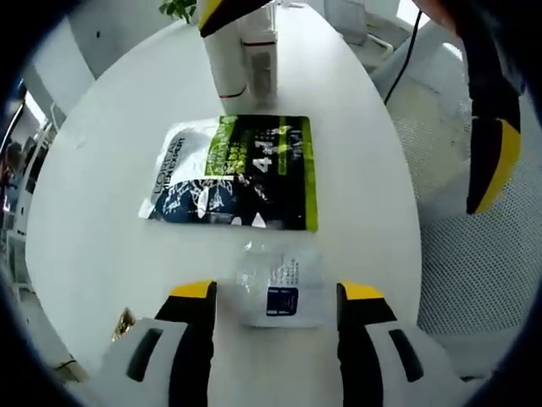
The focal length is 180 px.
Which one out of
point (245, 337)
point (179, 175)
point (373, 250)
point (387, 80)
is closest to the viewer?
point (245, 337)

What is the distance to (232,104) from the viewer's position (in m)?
0.157

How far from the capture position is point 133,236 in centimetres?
13.1

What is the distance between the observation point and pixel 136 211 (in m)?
0.140

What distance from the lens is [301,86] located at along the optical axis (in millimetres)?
199

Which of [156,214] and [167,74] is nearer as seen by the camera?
[156,214]

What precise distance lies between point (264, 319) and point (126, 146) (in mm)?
259

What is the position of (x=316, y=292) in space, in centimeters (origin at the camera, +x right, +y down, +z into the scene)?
(3.0, 6.5, 11.8)

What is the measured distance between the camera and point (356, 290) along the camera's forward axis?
0.281 ft

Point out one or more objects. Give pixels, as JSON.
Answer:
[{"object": "small clear sachet", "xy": [279, 292]}, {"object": "white mesh chair", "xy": [474, 280]}, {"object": "white table", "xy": [110, 212]}]

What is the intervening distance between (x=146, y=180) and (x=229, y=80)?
0.423 feet

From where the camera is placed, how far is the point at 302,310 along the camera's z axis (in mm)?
113

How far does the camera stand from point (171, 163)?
155mm

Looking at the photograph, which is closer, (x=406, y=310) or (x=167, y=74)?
(x=406, y=310)

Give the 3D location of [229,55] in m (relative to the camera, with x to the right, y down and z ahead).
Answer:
(-0.037, -0.119, 0.105)

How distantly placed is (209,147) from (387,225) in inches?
7.04

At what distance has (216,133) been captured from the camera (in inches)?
6.51

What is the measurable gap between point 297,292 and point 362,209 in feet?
0.282
